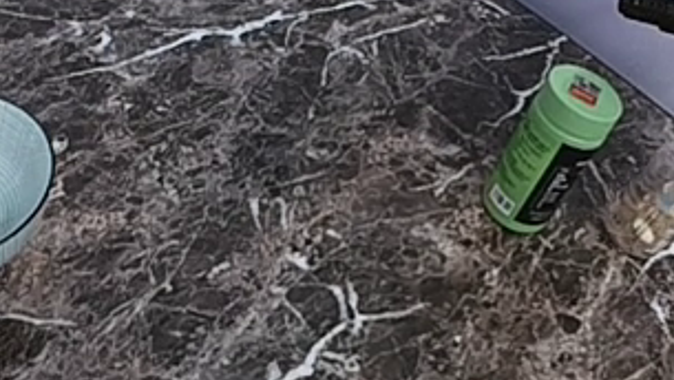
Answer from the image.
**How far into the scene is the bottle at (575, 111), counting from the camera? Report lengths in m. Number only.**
0.420

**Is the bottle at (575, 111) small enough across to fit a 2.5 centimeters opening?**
no

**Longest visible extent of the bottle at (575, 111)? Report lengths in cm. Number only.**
11.4

